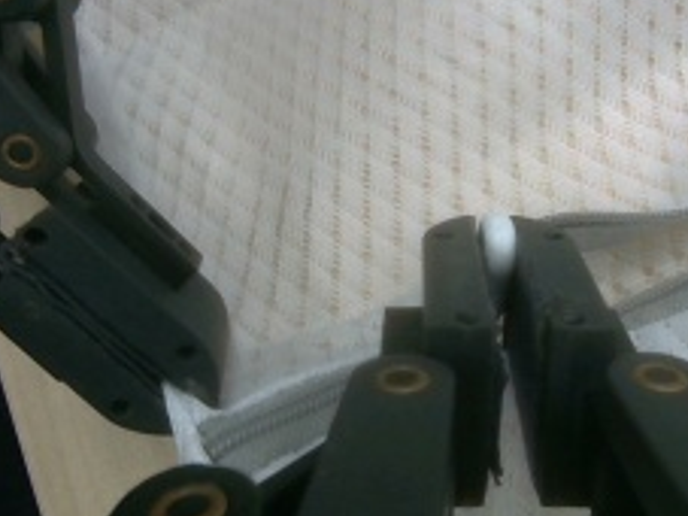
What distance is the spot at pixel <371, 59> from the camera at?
Around 15.1 centimetres
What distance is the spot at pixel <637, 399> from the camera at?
Around 6.2 centimetres
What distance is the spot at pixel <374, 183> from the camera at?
Around 14.4 centimetres
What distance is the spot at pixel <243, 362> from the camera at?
Around 14.0 centimetres
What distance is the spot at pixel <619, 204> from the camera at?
Around 13.0 centimetres
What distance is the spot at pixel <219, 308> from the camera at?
Around 12.0 centimetres
